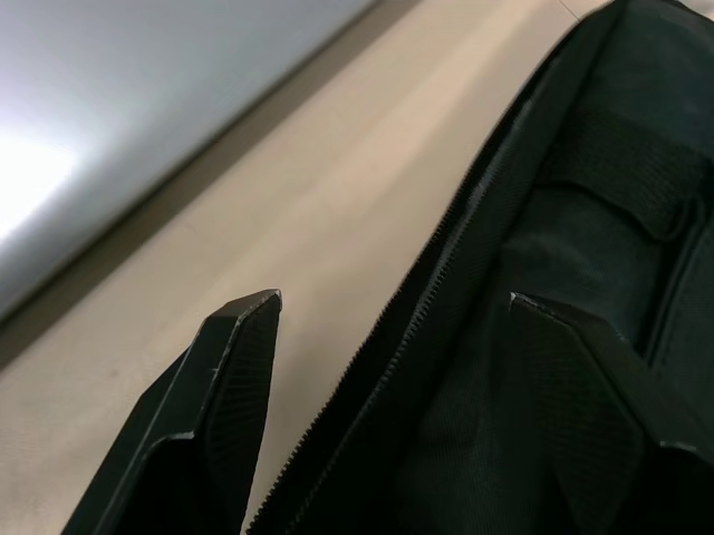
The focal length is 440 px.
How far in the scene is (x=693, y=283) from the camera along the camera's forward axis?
12.6 centimetres

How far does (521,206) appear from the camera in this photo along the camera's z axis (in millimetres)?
136

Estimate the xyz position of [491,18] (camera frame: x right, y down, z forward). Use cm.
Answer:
(6.3, -11.5, 20.2)

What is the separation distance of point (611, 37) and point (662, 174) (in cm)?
7.4

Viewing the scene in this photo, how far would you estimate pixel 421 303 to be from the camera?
103 millimetres

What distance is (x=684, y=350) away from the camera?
0.385 ft

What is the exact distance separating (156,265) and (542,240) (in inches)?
4.41

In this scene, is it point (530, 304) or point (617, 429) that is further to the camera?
point (530, 304)

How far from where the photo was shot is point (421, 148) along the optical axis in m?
0.158

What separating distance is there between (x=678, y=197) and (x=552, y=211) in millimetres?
43

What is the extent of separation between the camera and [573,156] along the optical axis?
0.145 m

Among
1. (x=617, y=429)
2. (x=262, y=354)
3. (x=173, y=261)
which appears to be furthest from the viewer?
(x=173, y=261)

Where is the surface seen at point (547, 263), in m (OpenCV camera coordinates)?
(0.055, 0.000, 0.125)

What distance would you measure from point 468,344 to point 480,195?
41 mm

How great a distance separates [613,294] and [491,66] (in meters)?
0.114

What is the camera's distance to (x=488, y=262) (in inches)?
4.81

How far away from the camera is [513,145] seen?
136mm

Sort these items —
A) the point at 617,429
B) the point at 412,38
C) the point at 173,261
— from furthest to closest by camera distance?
the point at 412,38
the point at 173,261
the point at 617,429

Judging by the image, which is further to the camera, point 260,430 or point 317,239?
point 317,239

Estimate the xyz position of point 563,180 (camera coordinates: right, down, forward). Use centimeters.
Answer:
(6.7, -2.7, 14.0)

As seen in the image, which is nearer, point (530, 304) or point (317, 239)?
point (530, 304)

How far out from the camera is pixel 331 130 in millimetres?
153

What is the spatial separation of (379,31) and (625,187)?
0.110 m
